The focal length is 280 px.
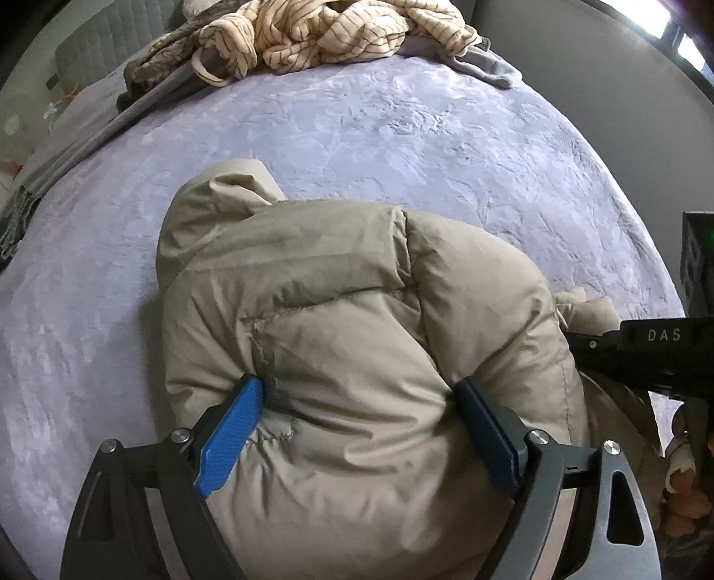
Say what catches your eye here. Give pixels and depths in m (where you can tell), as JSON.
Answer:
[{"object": "beige puffer jacket", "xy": [357, 288], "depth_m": 0.115}, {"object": "grey garment", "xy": [480, 68]}, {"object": "grey headboard", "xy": [107, 42]}, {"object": "lavender bed cover", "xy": [402, 128], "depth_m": 0.300}]

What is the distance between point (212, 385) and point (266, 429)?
0.108 feet

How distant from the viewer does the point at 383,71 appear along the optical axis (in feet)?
1.179

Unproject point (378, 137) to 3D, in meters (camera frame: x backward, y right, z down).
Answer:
(-0.294, 0.025, -0.178)

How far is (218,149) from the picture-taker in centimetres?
29.5

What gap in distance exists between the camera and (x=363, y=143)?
11.42 inches

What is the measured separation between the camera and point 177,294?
4.76 inches

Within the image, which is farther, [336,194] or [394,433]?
[336,194]

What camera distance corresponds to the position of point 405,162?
10.97 inches

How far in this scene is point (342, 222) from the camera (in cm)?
12.2

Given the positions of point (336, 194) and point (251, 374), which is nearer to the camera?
point (251, 374)

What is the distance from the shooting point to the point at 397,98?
1.063 ft

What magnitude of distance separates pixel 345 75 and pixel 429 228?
1.331 ft

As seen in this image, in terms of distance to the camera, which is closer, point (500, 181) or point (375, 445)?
point (375, 445)

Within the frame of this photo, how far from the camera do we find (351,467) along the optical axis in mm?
93

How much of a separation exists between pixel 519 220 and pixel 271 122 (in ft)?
1.055

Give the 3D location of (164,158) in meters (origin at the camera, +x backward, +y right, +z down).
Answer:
(-0.298, -0.272, -0.189)

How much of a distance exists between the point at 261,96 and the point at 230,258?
1.252 ft
